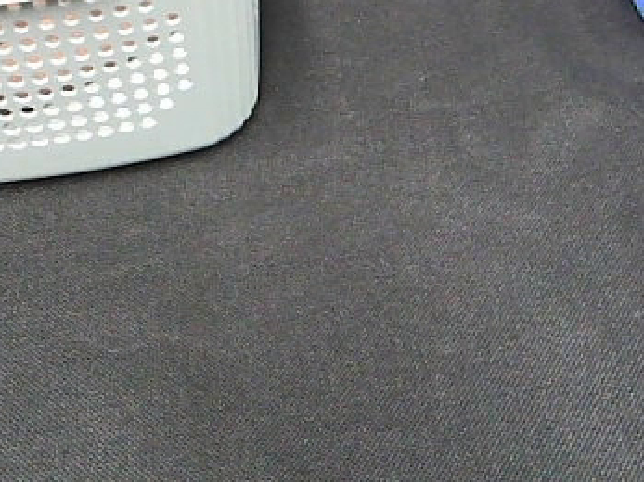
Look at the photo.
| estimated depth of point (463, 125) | 469 mm |
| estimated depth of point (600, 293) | 410 mm |
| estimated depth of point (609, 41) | 504 mm |
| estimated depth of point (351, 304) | 409 mm |
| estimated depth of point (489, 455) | 370 mm |
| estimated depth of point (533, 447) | 371 mm |
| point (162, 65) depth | 405 mm |
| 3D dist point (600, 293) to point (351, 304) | 109 mm |
